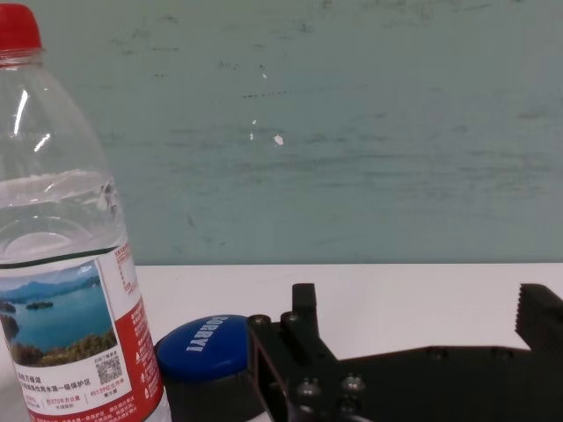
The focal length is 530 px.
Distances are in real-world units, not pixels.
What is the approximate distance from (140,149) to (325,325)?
0.27 meters

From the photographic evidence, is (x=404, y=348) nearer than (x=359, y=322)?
Yes

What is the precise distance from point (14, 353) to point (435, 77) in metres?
0.36

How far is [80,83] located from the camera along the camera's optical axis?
0.53 m

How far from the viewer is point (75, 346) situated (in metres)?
0.23

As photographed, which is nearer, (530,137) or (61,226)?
(61,226)

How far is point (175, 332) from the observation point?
0.34m

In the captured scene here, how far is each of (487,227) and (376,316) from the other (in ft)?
0.48

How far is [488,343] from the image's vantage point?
13.64 inches

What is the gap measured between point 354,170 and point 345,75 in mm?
85

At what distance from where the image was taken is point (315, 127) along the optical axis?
0.48 meters

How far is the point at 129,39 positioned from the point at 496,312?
394 mm

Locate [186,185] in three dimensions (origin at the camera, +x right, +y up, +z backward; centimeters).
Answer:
(-10.4, 3.4, -53.5)

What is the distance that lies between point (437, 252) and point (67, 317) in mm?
351

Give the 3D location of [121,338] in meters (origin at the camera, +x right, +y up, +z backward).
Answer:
(-0.075, -0.054, -0.240)

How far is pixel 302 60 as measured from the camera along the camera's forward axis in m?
0.46

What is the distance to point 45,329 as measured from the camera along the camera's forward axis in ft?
0.73

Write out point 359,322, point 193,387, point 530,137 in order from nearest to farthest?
point 193,387 < point 359,322 < point 530,137

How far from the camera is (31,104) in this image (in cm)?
22.2

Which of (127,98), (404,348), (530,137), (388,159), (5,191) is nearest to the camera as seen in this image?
(5,191)

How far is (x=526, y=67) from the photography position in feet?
1.38

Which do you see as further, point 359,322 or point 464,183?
point 464,183

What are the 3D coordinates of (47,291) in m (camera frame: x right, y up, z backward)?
(-0.098, -0.030, -0.218)
